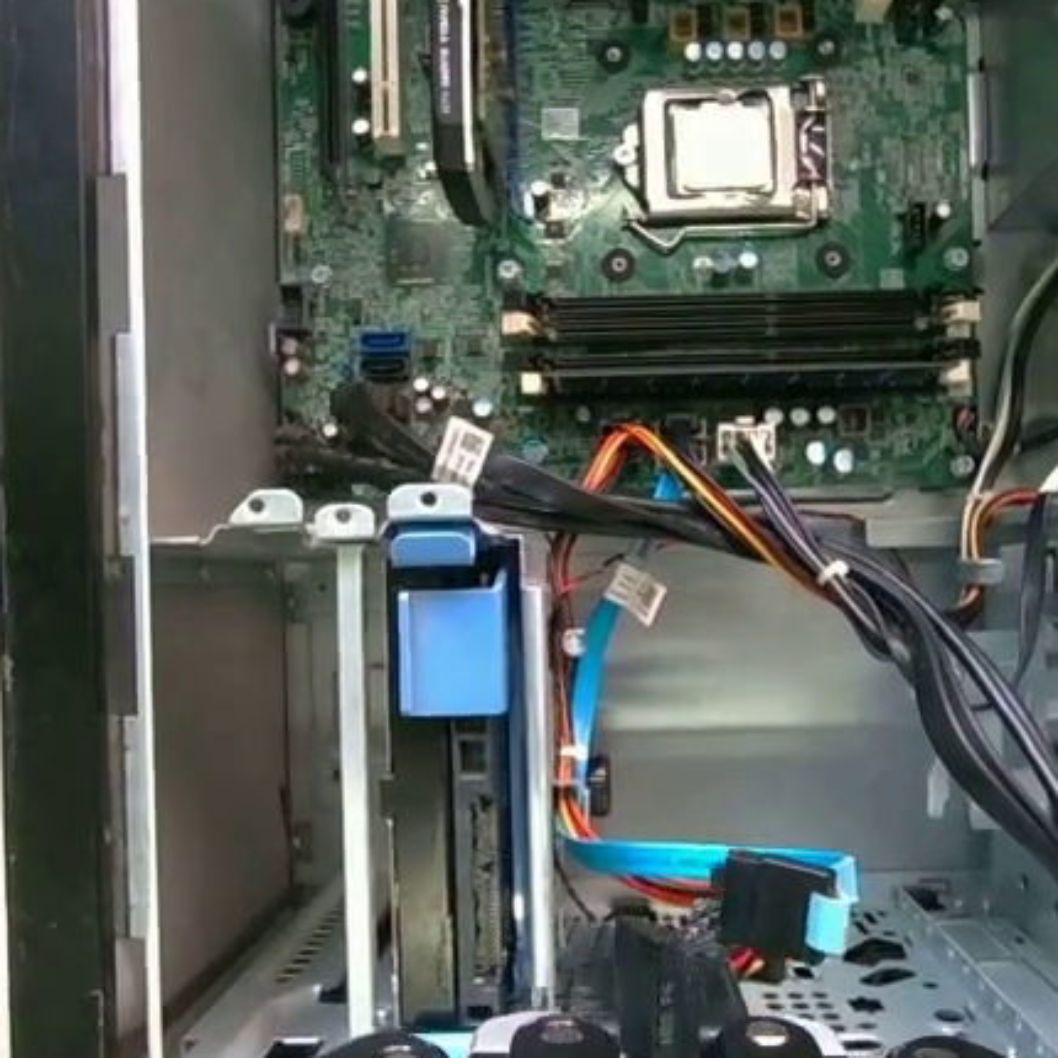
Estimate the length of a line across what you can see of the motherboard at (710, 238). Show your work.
True size ≈ 24.4 cm
Edge pixels: (281, 238), (973, 238)
Apparent size = 973 - 281 = 692 px
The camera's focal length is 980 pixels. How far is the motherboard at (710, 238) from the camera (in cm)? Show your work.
Depth = focal length · true size / apparent size = 980 · 24.4 / 692 = 34.6 cm
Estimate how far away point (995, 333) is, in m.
0.347
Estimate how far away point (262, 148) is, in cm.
33.4
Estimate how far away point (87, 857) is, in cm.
18.6
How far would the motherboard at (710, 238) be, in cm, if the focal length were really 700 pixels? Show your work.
Depth = focal length · true size / apparent size = 700 · 24.4 / 692 = 24.7 cm
